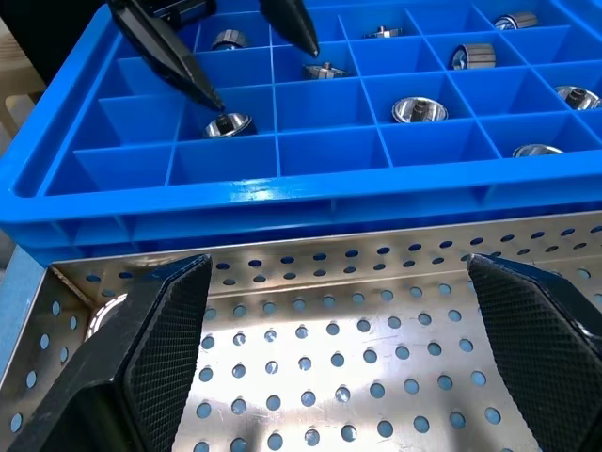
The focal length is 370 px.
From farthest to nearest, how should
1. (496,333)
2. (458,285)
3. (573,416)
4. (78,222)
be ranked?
(458,285), (78,222), (496,333), (573,416)

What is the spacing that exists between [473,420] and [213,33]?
0.309m

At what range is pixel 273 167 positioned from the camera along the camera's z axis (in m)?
0.214

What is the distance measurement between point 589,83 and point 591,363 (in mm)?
269

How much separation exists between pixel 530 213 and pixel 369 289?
0.084 metres

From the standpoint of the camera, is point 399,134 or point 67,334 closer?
point 67,334

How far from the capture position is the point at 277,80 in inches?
10.91

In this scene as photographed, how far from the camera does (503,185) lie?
6.33 inches

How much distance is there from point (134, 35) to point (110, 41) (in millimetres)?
103

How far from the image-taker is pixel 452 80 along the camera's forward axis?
233 mm

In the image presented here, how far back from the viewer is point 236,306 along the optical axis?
180 mm

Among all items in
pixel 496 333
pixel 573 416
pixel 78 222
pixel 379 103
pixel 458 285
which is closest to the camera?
pixel 573 416

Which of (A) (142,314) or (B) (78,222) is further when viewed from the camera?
(B) (78,222)

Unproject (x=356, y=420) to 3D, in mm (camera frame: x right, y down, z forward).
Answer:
(25, 77, 148)

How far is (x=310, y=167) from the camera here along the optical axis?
0.217 metres

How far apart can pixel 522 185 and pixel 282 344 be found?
0.128 meters

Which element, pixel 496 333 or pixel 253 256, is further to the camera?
pixel 253 256

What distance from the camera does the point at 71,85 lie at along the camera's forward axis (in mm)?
220

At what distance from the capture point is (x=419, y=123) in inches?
8.03

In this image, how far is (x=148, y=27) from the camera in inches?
7.45

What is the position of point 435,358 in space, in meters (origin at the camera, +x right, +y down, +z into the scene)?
(0.061, 0.057, 0.162)

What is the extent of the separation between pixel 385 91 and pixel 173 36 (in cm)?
13.3

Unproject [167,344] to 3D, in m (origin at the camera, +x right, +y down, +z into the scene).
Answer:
(-0.024, 0.022, 0.070)
